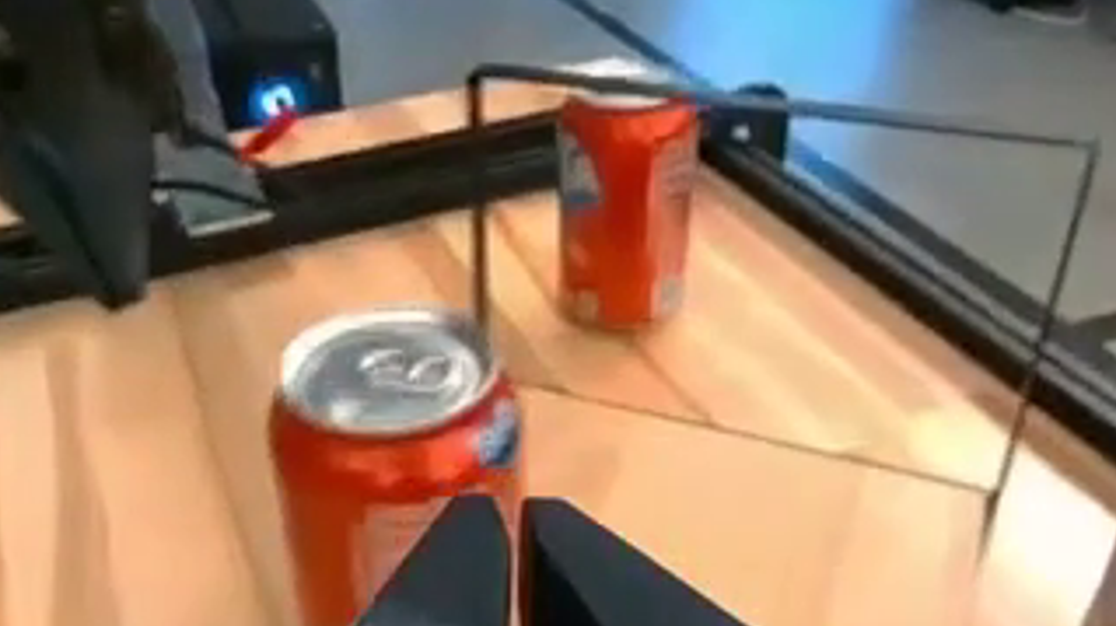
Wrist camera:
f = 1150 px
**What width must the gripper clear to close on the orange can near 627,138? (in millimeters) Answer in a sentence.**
In reality, the orange can near 627,138 is 60 mm wide.

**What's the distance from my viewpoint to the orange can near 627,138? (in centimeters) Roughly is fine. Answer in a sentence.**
Along the camera's viewing axis, the orange can near 627,138 is 52 cm out.

